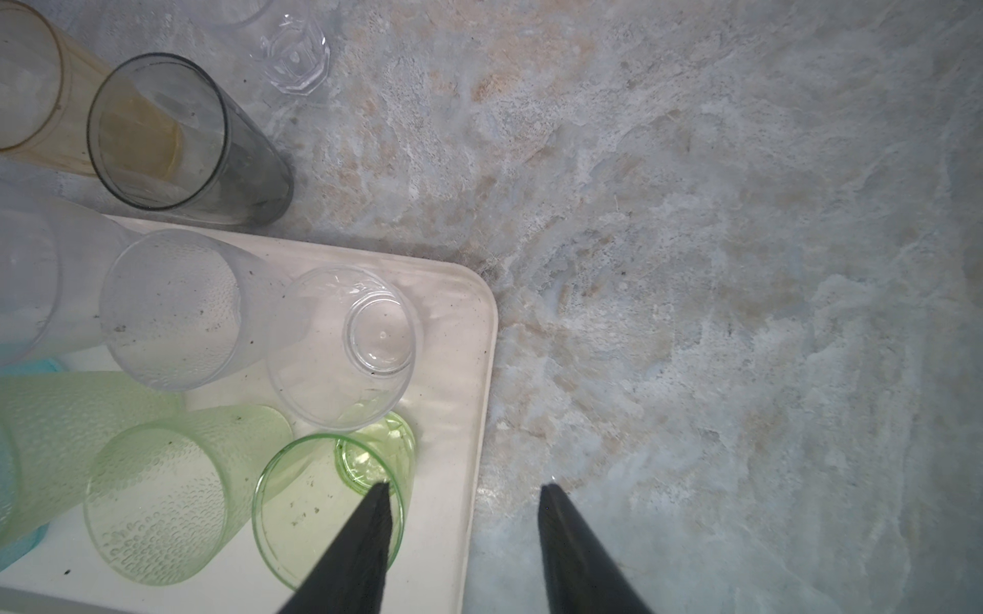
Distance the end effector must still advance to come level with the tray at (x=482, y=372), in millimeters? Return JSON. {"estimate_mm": 131}
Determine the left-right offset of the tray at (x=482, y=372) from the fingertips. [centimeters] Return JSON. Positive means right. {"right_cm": 1.3}
